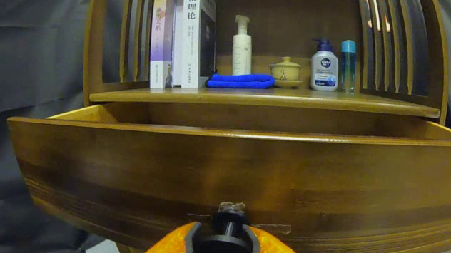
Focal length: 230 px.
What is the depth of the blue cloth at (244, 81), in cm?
47.8
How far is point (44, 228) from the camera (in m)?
0.667
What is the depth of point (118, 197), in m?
0.174
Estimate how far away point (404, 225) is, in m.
0.143
